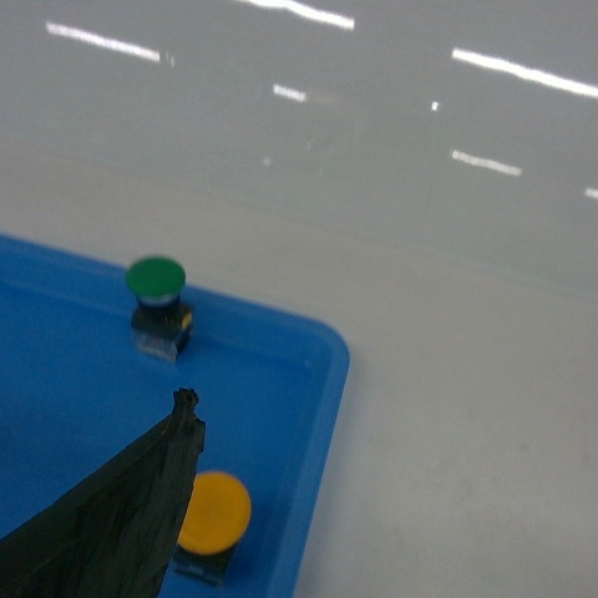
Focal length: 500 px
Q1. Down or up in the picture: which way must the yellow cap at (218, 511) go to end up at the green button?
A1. up

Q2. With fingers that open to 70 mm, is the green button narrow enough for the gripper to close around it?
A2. yes

